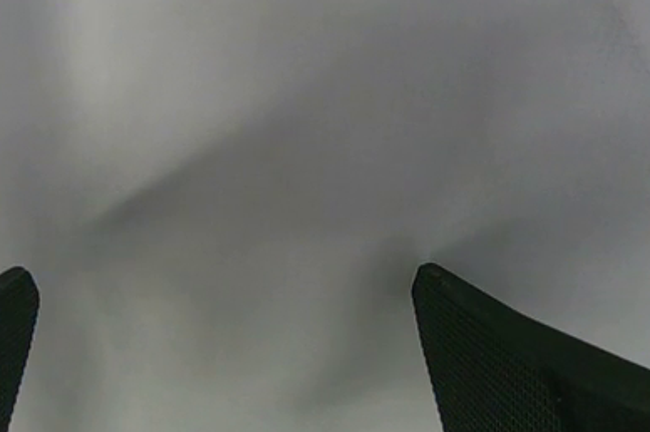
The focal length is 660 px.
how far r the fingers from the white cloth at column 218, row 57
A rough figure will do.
~50 mm
